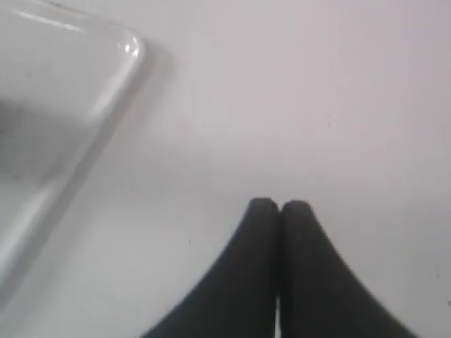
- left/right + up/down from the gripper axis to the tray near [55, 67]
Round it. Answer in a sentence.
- The gripper should go 0.18 metres to the left and 0.05 metres down.
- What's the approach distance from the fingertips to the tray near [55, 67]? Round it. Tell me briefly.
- Approx. 0.32 metres.
